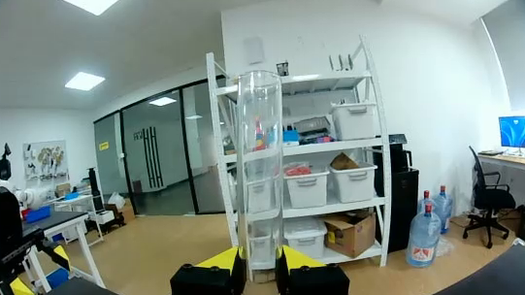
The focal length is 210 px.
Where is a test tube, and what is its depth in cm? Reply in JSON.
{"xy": [259, 95], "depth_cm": 9.2}
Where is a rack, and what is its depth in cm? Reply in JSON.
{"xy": [359, 90], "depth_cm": 159.6}
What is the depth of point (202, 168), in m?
3.337
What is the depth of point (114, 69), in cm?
236.1
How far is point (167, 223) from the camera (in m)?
3.046
